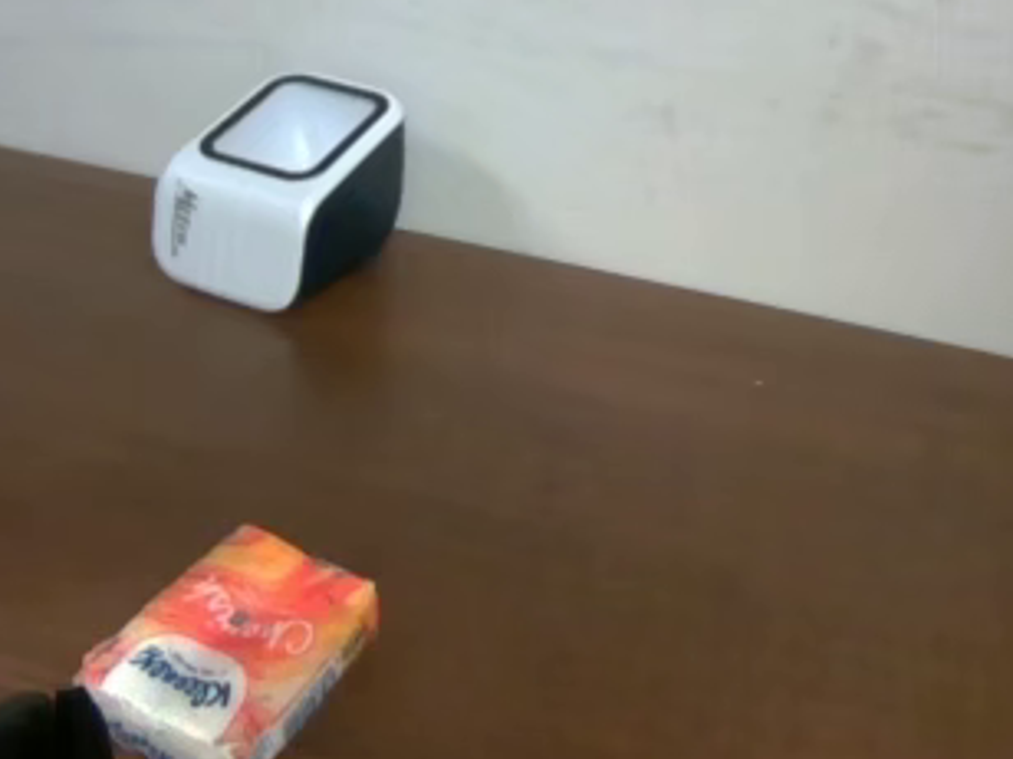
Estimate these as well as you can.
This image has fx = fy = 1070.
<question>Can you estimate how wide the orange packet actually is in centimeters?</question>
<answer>7.5</answer>
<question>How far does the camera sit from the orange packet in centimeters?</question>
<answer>29.2</answer>
